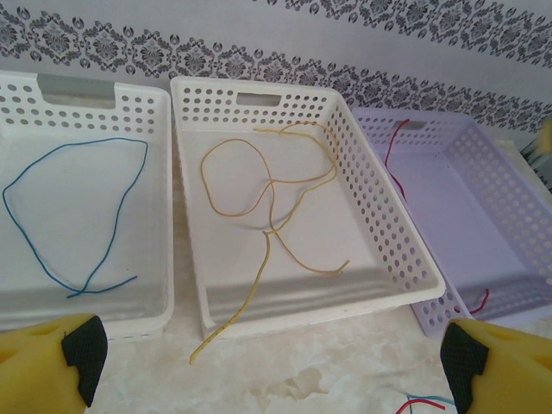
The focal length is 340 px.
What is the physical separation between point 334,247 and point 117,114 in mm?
325

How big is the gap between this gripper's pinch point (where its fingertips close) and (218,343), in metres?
0.271

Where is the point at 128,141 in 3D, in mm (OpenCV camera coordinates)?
(-191, -91, 455)

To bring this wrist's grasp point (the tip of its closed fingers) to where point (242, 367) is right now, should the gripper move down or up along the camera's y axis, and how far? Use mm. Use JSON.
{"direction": "down", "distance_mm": 121}

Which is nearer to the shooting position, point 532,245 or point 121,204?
point 121,204

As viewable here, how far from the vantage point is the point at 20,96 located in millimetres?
384

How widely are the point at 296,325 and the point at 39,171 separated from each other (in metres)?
0.346

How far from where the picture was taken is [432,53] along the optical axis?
21.25 inches

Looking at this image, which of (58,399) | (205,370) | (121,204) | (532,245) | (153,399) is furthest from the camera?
(532,245)

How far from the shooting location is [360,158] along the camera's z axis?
18.51 inches

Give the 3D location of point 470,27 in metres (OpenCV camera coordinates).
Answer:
(0.305, -0.278, 0.511)

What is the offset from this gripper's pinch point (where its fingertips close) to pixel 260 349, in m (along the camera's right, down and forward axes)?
(-0.010, 0.109, 0.254)

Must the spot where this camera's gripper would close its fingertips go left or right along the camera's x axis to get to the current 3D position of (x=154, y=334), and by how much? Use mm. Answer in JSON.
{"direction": "left", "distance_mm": 108}

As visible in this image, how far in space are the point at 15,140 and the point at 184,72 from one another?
23.8cm

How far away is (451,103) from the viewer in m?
0.628

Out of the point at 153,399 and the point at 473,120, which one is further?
the point at 473,120

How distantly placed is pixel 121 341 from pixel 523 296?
0.529 metres

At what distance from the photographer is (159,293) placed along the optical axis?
1.150ft

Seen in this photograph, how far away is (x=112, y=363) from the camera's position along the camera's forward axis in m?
0.306

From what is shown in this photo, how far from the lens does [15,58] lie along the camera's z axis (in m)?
0.452

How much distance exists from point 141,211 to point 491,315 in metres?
0.470

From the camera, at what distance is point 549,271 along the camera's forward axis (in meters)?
0.485

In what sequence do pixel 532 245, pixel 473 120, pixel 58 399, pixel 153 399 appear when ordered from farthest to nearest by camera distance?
1. pixel 473 120
2. pixel 532 245
3. pixel 153 399
4. pixel 58 399

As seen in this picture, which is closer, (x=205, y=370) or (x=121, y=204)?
(x=205, y=370)

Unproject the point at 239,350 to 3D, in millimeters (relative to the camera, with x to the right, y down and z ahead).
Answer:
(-31, 142, 342)

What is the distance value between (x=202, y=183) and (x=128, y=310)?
0.186 m

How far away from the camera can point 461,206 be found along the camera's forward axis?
0.564 metres
